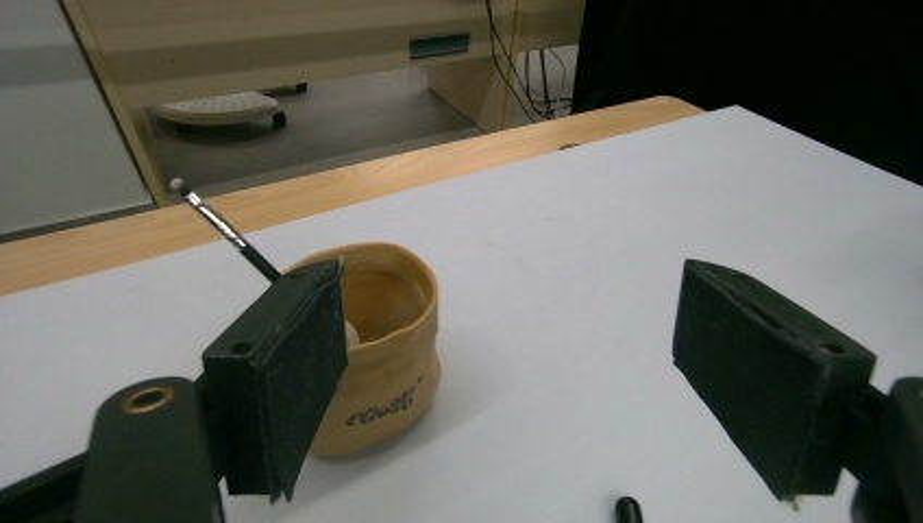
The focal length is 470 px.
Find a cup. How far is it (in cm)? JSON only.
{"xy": [384, 347], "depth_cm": 19.6}
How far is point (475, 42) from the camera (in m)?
1.558
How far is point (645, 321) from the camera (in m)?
0.315
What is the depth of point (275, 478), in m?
0.068
